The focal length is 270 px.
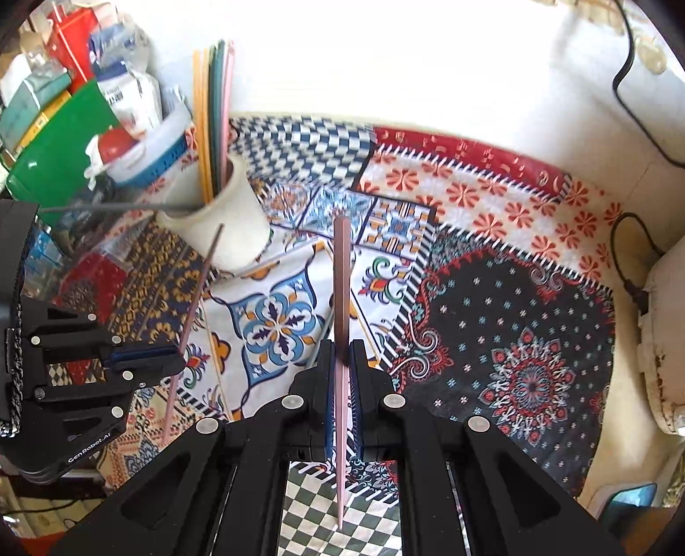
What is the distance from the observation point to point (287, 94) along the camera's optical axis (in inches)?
12.09

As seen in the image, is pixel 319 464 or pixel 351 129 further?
pixel 351 129

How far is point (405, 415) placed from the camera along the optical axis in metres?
0.07

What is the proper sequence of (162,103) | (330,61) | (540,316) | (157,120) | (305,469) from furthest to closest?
(162,103)
(157,120)
(330,61)
(540,316)
(305,469)

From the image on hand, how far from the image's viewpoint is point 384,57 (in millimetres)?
217

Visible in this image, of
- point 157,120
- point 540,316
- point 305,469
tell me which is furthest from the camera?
point 157,120

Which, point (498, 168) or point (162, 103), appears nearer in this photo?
point (498, 168)

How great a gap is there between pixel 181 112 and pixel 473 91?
1.372ft

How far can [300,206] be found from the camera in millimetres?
298

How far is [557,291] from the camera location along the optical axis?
0.22m

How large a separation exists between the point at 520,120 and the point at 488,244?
14.7 cm

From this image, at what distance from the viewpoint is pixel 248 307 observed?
25.4 cm

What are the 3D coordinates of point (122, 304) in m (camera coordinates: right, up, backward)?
(-0.300, -0.036, -0.279)

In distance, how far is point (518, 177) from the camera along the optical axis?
0.850 ft

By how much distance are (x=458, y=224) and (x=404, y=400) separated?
236 mm

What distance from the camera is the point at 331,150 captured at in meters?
0.34

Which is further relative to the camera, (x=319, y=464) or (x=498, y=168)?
(x=498, y=168)

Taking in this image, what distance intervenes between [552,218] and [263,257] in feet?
1.14

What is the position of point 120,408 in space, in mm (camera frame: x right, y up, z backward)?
(-117, -69, -95)

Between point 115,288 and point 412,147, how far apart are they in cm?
45.4

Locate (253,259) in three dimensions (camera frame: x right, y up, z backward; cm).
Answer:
(-9.4, 1.9, -27.5)

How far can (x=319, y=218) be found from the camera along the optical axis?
290 millimetres

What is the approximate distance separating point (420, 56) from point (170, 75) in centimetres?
41.8
